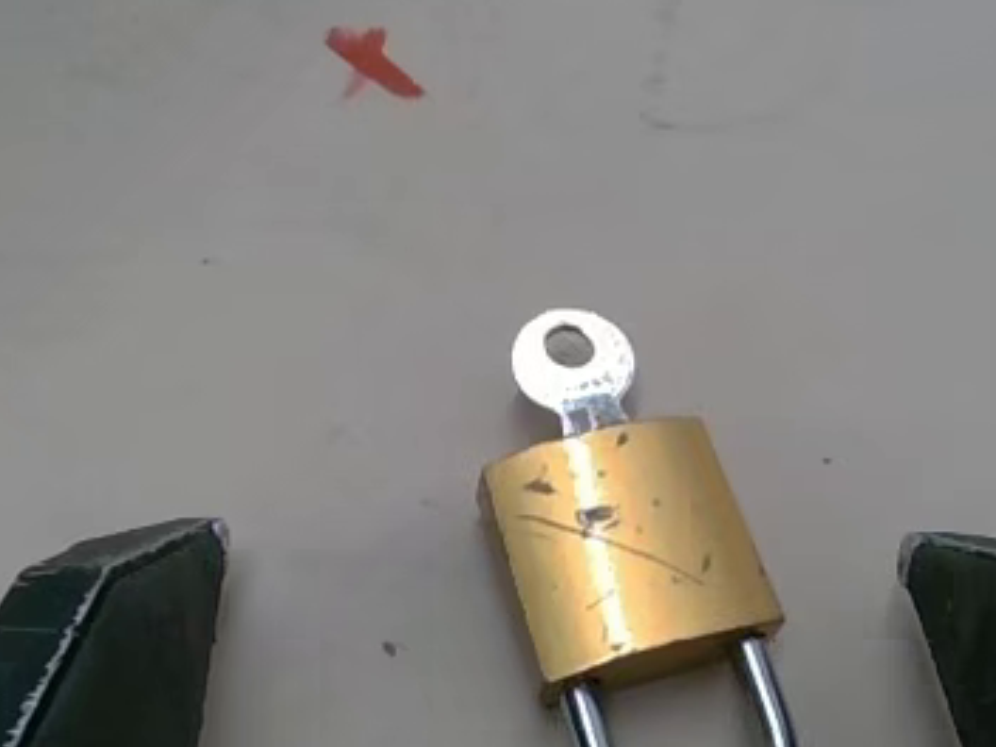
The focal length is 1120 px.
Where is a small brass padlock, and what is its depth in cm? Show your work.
Pixel: (629, 553)
Edges: (529, 632), (751, 540)
Size in the image = sqrt((751 - 529)^2 + (632 - 540)^2) = 240 px
Actual size: about 2.2 cm
Distance from the camera = focal length * actual size / size in the image = 1120 * 2.2 / 240 = 10.3 cm
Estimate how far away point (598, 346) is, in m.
0.115
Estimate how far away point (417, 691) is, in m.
0.099
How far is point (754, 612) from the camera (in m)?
0.099
